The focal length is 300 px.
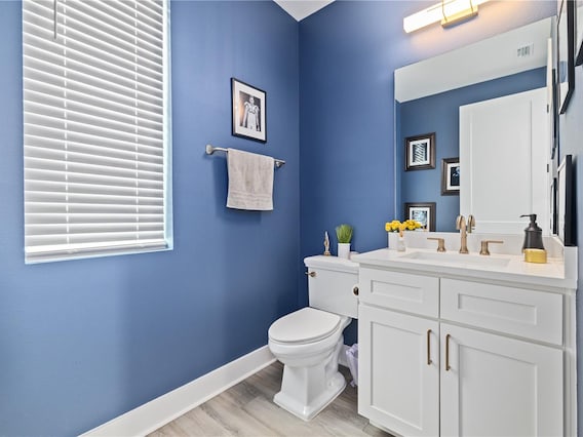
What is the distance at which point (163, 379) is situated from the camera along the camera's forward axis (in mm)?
1626

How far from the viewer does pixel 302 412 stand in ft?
5.24

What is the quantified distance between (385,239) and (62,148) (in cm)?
178

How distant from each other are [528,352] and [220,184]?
1.70m

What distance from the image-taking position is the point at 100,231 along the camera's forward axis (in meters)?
1.42

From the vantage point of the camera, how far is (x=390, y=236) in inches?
72.8

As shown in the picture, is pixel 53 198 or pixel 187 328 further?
pixel 187 328

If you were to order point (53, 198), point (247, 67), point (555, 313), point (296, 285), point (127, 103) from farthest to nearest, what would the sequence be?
point (296, 285)
point (247, 67)
point (127, 103)
point (53, 198)
point (555, 313)

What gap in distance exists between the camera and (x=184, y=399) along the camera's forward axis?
169 cm

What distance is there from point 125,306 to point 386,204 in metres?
1.60

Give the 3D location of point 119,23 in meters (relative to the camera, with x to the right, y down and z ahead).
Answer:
(-0.83, -0.95, 1.49)

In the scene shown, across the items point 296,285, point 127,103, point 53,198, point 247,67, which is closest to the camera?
point 53,198

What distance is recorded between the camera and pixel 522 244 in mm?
1422

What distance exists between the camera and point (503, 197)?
149cm

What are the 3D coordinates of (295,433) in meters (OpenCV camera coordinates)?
(0.02, 1.07, 1.49)

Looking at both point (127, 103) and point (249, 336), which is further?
point (249, 336)

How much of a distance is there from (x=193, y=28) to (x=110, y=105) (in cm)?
72

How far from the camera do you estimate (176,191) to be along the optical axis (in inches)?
66.1

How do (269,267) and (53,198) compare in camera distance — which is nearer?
(53,198)

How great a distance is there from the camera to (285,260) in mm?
2334

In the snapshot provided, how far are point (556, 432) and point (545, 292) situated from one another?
0.46 metres

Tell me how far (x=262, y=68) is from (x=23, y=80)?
54.4 inches

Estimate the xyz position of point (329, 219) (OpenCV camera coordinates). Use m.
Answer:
(0.30, 0.00, 2.25)
